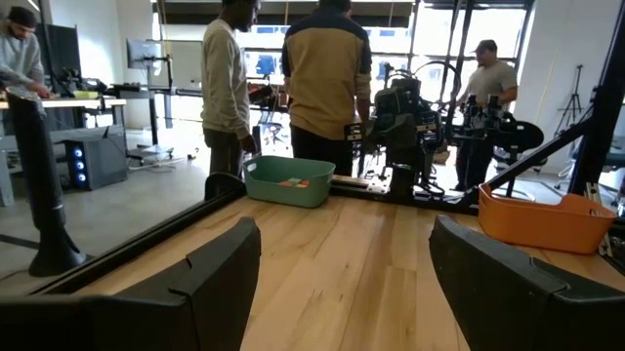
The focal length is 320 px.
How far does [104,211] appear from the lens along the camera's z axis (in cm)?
249.6

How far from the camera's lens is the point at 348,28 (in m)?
1.183

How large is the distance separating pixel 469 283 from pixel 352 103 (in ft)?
3.956

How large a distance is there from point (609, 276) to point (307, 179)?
1.941 feet

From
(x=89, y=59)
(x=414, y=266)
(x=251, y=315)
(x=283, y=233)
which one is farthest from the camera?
(x=89, y=59)

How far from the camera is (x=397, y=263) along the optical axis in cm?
47.1

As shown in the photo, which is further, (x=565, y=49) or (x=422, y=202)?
(x=565, y=49)

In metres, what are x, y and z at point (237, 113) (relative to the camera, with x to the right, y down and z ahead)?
(-0.349, -0.294, 1.427)

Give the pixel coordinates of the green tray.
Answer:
[288,182]

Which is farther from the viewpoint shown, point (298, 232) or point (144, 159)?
point (144, 159)

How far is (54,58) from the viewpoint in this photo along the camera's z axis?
9.224 ft

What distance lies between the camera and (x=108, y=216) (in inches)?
93.67

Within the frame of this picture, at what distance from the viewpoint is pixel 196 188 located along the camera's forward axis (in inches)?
121.71

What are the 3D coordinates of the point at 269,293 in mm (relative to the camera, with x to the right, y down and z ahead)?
(-57, 144, 393)

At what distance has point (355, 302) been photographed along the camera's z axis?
1.256 feet

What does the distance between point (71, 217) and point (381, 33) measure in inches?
139.98

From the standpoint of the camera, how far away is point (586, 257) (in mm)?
539

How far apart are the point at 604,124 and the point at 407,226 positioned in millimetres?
454
